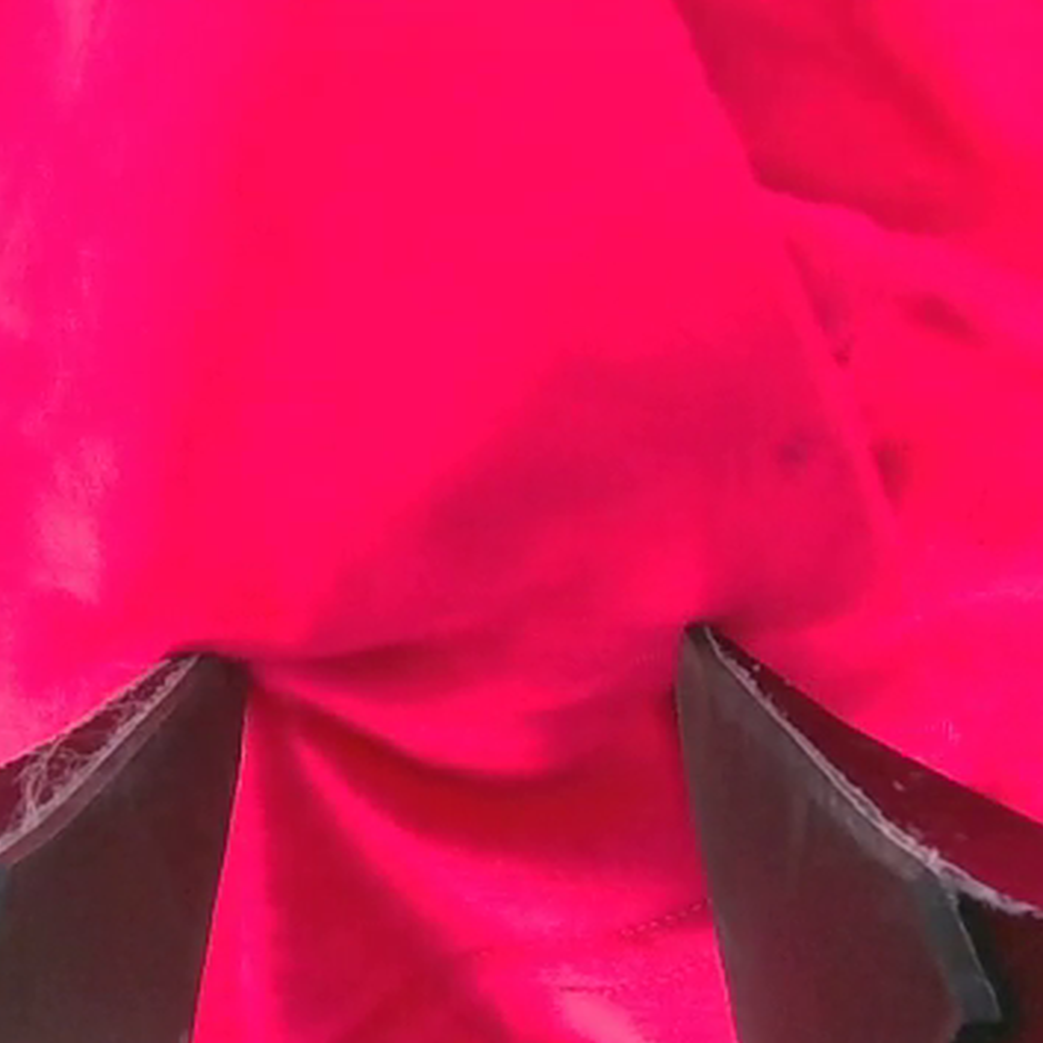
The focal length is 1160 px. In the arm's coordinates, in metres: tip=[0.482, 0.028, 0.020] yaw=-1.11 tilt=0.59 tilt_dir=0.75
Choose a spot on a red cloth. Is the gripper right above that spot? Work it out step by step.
Red cloth: at (413, 254)
Spot straight below the gripper: (457, 661)
Error right in the image: about -0.004 m
Error up in the image: about 0.052 m
Image right, in the arm's axes = (cos(yaw), sin(yaw)) = (cos(-1.11), sin(-1.11)) = (0.445, -0.896)
Image up, in the arm's axes = (-sin(yaw), cos(yaw)) = (0.896, 0.445)
Move = error right * image right + error up * image up = -0.004 * (0.445, -0.896) + 0.052 * (0.896, 0.445) = (0.045, 0.027) m
New position = tip + move = (0.482, 0.028) + (0.045, 0.027) = (0.527, 0.055) m
Length of the move = sqrt(0.045^2 + 0.027^2) = 0.052 m
Lined up (within 0.02 m)? 0.052 >= 0.02, so no
